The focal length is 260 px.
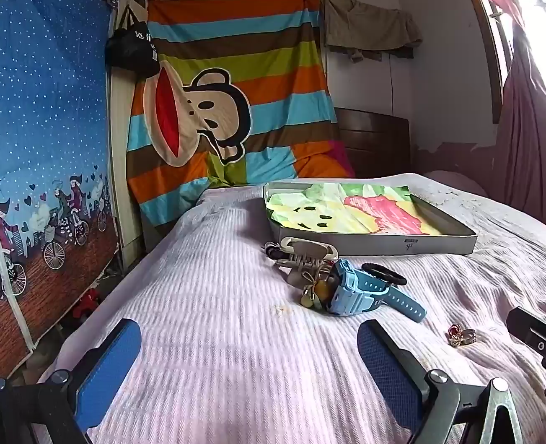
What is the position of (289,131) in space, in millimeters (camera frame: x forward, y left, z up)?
(1504, -106, 554)

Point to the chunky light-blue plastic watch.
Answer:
[363,292]

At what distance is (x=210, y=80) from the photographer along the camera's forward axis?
1462 millimetres

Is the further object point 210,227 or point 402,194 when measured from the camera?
point 402,194

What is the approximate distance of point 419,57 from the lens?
146.9cm

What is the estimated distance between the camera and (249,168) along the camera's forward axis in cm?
137.7

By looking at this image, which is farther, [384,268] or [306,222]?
[306,222]

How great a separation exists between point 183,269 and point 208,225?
149mm

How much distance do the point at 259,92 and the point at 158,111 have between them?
25.41 inches

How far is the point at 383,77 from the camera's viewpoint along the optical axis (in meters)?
1.651

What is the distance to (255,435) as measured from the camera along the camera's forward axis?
0.094 metres

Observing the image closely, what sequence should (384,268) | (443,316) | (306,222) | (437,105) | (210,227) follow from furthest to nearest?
(437,105) > (306,222) > (210,227) > (384,268) > (443,316)

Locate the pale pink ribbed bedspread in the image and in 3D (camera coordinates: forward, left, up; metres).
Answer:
(212, 396), at (0.112, 0.031, -0.093)

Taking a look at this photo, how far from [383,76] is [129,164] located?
188.9 centimetres

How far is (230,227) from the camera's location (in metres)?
0.351

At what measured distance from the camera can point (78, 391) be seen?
1.85 inches

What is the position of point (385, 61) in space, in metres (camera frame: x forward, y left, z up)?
(1.619, -0.914, 1.293)

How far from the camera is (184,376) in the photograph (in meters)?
0.122

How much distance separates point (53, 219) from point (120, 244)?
0.648 metres
